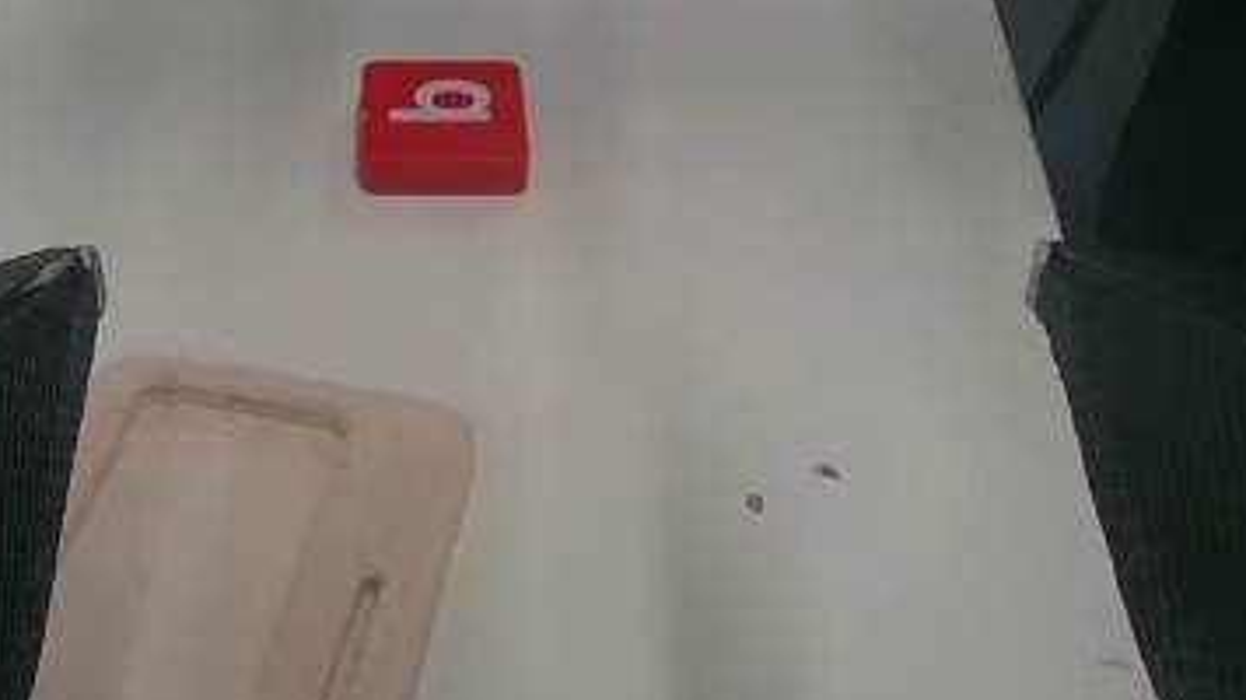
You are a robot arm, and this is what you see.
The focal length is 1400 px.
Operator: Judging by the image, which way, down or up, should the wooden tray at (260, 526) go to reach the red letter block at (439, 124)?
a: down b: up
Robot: b
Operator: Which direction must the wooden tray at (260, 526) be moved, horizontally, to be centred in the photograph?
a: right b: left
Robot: a
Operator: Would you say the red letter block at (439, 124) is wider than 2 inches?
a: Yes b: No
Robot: b
